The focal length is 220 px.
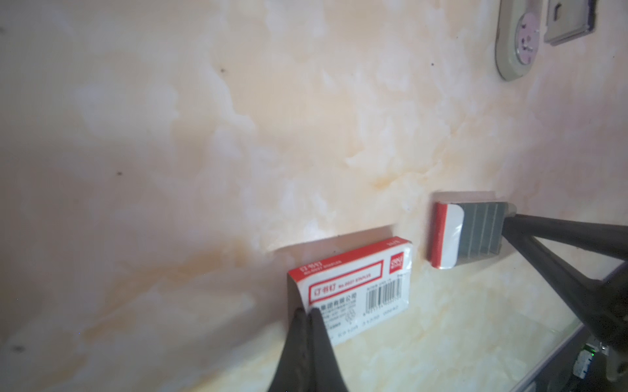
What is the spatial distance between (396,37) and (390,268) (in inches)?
4.30

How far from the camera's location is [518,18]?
14.1 centimetres

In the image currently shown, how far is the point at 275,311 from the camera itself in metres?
0.10

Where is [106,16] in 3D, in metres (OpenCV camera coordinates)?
(-0.059, -0.049, 0.065)

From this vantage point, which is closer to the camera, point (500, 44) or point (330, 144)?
point (330, 144)

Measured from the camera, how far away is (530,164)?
0.19m

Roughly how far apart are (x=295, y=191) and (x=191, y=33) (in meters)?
0.06

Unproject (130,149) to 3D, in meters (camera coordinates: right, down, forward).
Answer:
(-0.057, -0.014, 0.071)

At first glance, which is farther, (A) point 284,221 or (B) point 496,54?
(B) point 496,54

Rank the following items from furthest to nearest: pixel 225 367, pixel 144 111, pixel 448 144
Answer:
pixel 448 144 > pixel 225 367 > pixel 144 111

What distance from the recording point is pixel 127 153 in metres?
0.07

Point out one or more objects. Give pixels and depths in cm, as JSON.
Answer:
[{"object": "tray", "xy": [445, 234], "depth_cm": 13.7}, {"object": "white box", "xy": [356, 285], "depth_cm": 10.4}, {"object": "grey stapler", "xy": [504, 57], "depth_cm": 14.4}]

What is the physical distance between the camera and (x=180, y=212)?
0.08 metres

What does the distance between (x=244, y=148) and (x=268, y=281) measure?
5.4 cm

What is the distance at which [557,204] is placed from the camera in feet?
0.72

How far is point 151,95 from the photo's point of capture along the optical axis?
7.2 cm

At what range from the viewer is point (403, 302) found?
0.12 meters

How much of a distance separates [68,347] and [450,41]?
213 millimetres
